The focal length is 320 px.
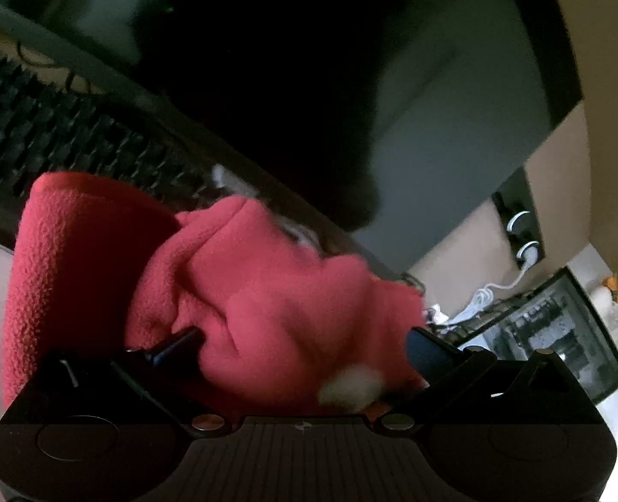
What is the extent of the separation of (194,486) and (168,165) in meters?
0.24

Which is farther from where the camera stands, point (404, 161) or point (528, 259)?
point (528, 259)

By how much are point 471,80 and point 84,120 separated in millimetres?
323

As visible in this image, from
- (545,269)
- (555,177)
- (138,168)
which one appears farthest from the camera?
(545,269)

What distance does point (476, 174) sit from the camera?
1.071 feet

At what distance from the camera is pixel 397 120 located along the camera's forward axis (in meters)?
0.26

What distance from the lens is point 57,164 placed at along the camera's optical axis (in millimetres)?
163

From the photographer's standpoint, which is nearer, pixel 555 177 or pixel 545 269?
pixel 555 177

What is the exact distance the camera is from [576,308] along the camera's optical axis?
57.8 centimetres

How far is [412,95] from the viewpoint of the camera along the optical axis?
9.57 inches

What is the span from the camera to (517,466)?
4.2 centimetres

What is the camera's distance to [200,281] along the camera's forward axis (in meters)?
0.14

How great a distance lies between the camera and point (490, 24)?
8.20 inches

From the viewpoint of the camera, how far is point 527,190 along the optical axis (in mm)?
499

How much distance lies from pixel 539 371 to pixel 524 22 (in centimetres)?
33.1

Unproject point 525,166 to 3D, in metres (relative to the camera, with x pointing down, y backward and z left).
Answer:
(-0.153, -0.485, -0.394)

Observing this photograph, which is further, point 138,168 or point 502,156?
point 502,156

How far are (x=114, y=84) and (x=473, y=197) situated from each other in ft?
1.22

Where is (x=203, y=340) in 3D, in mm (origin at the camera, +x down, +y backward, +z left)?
(36, -123, 42)

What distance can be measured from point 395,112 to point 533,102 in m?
0.19

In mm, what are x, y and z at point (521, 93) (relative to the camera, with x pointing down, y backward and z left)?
(-169, -268, -231)

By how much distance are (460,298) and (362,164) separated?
0.60m

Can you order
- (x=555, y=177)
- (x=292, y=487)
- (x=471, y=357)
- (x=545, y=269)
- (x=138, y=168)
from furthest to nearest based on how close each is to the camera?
(x=545, y=269), (x=555, y=177), (x=138, y=168), (x=471, y=357), (x=292, y=487)
